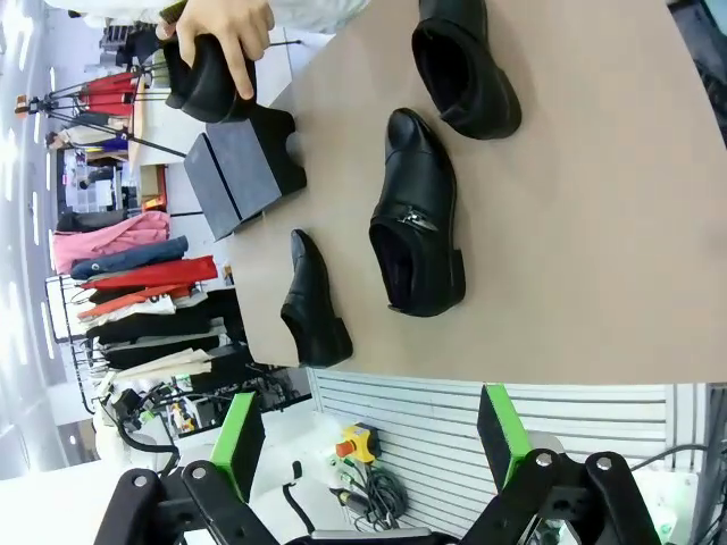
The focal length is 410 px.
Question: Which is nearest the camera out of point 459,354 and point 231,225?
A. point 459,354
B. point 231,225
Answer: A. point 459,354

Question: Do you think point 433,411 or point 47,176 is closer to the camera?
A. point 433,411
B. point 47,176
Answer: A. point 433,411

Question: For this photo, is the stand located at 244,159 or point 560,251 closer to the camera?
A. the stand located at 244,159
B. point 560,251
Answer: B. point 560,251

